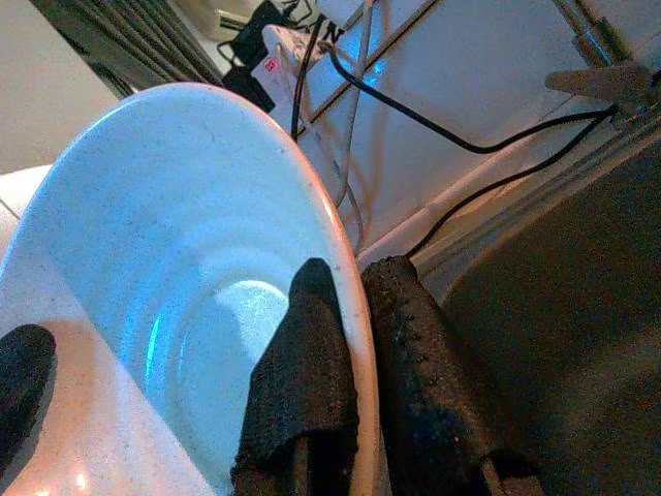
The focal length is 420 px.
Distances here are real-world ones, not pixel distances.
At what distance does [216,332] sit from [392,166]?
0.371 metres

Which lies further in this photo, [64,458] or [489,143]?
[489,143]

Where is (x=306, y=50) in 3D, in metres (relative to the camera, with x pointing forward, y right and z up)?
(0.471, -0.028, 0.223)

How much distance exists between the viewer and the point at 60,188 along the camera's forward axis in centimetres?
14.3

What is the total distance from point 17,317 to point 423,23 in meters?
0.417

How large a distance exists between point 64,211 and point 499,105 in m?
0.406

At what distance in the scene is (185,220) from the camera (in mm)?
149

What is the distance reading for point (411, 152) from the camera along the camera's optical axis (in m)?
0.466

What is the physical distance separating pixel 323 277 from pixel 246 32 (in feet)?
1.676

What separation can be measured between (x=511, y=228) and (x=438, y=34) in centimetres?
20.8

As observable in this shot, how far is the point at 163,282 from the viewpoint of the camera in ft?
0.519

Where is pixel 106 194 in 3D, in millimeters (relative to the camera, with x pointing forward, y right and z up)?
(146, -80, 18)

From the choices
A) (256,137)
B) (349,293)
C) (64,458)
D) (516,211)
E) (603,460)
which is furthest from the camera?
(516,211)

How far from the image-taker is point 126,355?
15.7 centimetres

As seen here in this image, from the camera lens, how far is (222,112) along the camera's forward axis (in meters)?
0.100

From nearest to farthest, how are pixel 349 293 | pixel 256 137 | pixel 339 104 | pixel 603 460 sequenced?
pixel 349 293 < pixel 256 137 < pixel 603 460 < pixel 339 104

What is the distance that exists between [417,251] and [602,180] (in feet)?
0.674

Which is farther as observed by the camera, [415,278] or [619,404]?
[619,404]

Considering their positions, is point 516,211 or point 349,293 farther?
point 516,211

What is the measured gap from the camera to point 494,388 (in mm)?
60

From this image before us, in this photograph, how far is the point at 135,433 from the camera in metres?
0.146

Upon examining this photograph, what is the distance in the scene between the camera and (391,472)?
0.062m

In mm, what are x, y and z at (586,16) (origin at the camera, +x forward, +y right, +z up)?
(340, 213, 190)
